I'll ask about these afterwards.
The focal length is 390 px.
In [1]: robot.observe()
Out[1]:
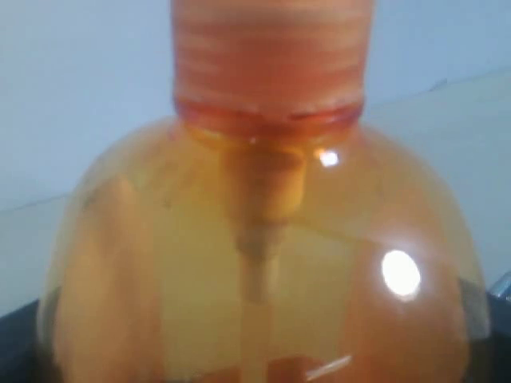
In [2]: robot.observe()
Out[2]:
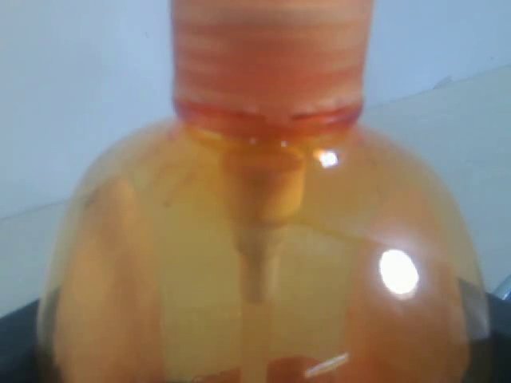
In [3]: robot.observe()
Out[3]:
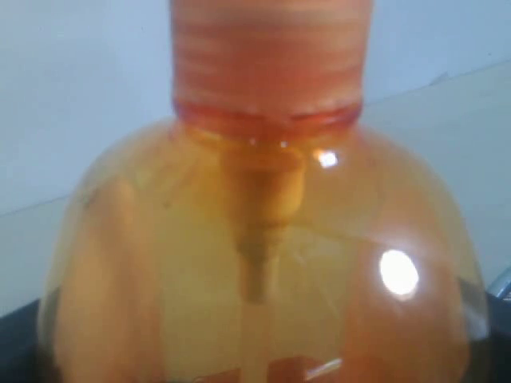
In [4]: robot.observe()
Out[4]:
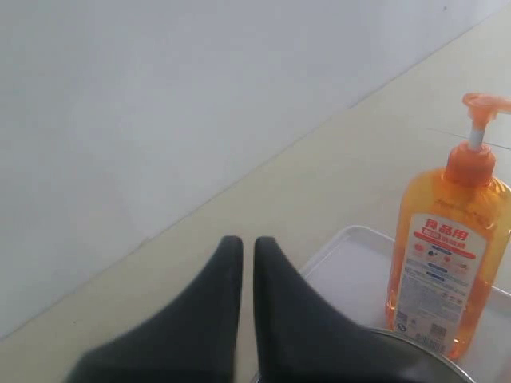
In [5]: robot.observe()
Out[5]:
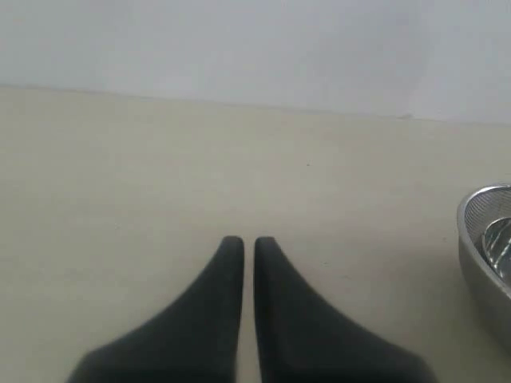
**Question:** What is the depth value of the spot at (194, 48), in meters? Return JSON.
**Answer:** {"answer_m": 0.616}

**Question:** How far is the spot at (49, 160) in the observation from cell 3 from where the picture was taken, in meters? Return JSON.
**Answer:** {"answer_m": 0.507}

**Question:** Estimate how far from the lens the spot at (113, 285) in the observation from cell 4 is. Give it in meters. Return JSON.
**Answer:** {"answer_m": 0.578}

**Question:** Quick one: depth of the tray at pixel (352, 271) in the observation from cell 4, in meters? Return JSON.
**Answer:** {"answer_m": 0.541}

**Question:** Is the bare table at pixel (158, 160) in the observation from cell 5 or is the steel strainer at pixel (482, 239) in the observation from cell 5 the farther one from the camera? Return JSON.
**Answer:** {"answer": "bare table"}

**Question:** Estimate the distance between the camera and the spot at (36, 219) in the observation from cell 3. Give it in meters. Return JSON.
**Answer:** {"answer_m": 0.530}

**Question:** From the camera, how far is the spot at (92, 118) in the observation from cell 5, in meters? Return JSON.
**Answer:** {"answer_m": 0.572}

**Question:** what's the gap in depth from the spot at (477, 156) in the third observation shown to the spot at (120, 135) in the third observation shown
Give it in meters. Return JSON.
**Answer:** {"answer_m": 0.114}

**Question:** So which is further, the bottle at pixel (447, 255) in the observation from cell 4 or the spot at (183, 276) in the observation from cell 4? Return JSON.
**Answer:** {"answer": "spot at (183, 276) in the observation from cell 4"}

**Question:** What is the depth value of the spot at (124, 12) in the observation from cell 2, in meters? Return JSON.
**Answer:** {"answer_m": 0.400}

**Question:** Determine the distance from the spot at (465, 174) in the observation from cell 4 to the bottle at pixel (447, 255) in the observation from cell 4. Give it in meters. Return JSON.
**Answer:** {"answer_m": 0.074}

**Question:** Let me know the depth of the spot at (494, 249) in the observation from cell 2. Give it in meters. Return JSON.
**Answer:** {"answer_m": 0.290}

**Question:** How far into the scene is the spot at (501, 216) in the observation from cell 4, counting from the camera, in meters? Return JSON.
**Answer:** {"answer_m": 0.316}

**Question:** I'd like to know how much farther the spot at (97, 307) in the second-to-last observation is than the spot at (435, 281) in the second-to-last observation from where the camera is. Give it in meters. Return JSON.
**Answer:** {"answer_m": 0.182}

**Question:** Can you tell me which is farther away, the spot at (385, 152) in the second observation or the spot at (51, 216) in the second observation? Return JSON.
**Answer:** {"answer": "spot at (51, 216) in the second observation"}

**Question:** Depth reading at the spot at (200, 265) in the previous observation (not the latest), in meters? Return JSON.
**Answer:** {"answer_m": 0.587}

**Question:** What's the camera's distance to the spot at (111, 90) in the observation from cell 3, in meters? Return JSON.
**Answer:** {"answer_m": 0.453}

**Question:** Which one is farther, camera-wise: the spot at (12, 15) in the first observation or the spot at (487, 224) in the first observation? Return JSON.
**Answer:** {"answer": "spot at (12, 15) in the first observation"}

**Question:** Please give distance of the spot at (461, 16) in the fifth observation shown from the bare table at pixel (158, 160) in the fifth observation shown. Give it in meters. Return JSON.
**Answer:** {"answer_m": 0.509}

